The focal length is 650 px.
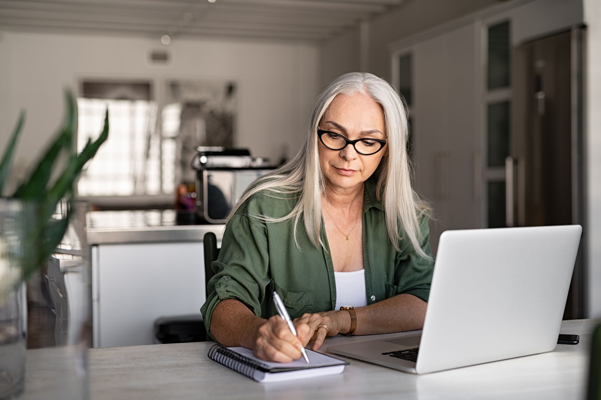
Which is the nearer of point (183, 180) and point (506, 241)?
point (506, 241)

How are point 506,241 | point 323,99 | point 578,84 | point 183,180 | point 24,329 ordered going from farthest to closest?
1. point 183,180
2. point 578,84
3. point 323,99
4. point 506,241
5. point 24,329

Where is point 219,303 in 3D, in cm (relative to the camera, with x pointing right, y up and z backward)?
(-17, -22, -139)

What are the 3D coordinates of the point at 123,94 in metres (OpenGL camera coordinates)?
(-2.18, 1.30, -7.98)

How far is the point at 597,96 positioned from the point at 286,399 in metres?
2.93

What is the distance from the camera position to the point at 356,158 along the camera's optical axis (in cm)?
161

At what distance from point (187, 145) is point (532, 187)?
529 cm

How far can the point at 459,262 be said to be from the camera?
0.98m

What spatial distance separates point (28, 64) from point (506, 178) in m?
5.97

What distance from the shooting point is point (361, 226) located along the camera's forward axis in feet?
5.70

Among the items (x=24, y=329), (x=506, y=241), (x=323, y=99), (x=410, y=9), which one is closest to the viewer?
(x=24, y=329)

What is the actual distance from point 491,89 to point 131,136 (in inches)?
201

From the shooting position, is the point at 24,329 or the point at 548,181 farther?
the point at 548,181

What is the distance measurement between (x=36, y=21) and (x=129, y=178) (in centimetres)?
210

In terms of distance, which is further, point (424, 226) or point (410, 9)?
point (410, 9)

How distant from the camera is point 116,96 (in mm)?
7957

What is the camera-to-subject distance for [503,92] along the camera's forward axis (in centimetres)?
418

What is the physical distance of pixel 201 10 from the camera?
6747 millimetres

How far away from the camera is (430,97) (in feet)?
16.5

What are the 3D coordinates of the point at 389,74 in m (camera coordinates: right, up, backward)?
(0.86, 1.22, -6.29)

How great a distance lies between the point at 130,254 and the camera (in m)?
2.51

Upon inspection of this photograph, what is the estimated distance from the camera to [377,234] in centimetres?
173

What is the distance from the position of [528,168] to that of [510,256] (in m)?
2.86
